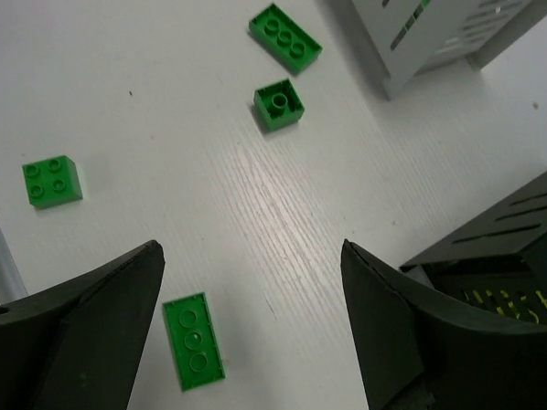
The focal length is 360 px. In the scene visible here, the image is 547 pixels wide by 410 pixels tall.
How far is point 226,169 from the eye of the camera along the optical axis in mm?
302

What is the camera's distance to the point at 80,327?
0.082 metres

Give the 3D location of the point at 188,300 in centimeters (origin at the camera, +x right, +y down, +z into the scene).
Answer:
(-6.4, 7.2, 26.6)

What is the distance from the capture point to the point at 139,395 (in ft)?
0.837

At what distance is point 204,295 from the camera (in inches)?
10.40

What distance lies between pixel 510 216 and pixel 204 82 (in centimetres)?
26.5

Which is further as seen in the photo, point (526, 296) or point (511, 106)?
point (511, 106)

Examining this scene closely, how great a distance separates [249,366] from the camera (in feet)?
0.884

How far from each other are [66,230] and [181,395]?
0.154 m

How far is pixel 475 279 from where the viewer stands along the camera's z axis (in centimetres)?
23.5

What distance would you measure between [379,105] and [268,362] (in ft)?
0.803

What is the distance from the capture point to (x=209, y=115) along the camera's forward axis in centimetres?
31.0

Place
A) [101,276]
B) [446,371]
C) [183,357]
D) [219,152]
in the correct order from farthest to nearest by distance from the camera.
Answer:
[219,152] > [183,357] > [101,276] > [446,371]

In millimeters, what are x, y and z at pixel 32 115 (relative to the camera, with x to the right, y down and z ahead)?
(-199, -74, 290)

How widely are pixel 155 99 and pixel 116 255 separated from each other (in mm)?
136

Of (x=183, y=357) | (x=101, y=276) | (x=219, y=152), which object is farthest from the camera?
(x=219, y=152)

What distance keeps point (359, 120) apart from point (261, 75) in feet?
0.320

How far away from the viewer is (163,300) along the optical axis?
0.272 meters

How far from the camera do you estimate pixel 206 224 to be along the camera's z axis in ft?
0.949

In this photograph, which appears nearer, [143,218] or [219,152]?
[143,218]

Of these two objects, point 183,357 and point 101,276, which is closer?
point 101,276

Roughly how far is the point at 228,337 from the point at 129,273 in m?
0.180

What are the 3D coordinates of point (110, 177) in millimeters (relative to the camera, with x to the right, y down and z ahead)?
(-133, -22, 287)
